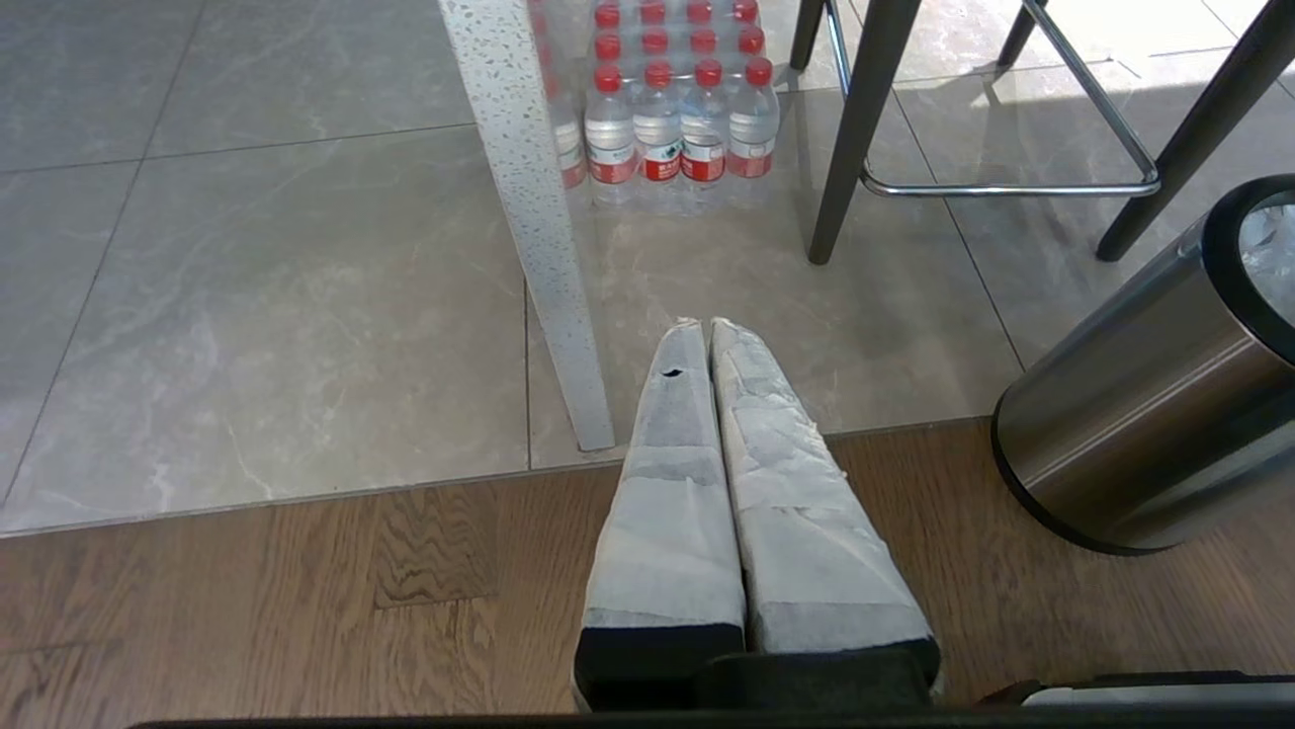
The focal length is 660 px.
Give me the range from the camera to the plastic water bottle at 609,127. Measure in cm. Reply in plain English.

83 cm from the camera.

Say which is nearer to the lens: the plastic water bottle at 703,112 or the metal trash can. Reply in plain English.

That's the metal trash can.

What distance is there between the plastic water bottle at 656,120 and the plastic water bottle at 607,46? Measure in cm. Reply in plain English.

I'd say 11 cm.

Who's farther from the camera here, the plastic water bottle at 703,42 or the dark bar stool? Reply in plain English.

That would be the plastic water bottle.

